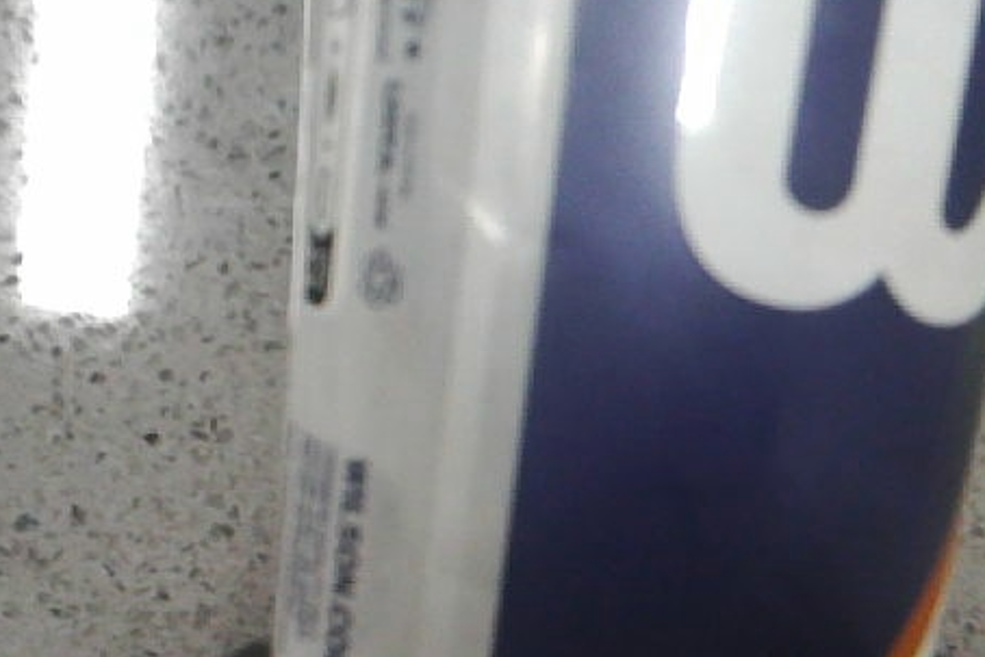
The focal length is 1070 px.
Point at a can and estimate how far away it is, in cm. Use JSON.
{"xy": [660, 211], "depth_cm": 7.2}
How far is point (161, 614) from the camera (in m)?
0.175
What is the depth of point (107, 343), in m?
0.166
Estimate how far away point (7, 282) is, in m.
0.162
